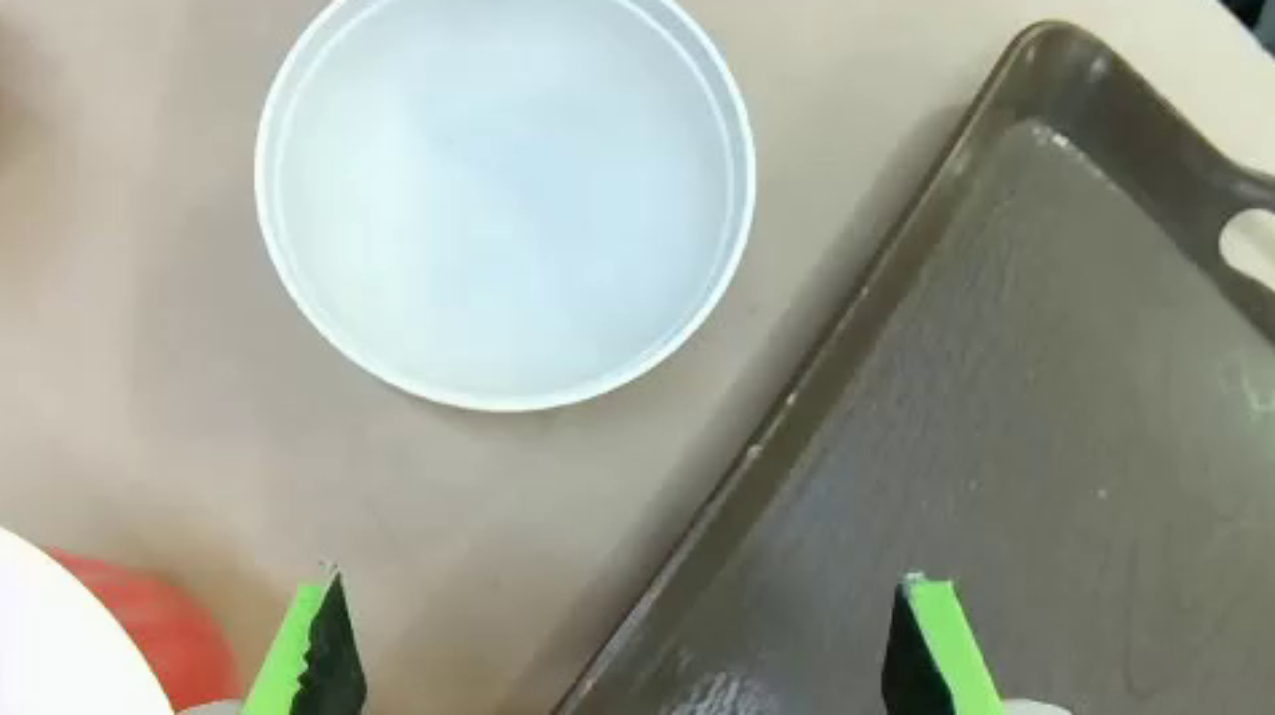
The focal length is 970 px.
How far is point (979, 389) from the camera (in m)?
0.265
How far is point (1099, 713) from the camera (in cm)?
25.2
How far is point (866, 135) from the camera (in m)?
0.276
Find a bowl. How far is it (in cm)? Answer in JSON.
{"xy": [507, 178], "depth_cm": 25.9}
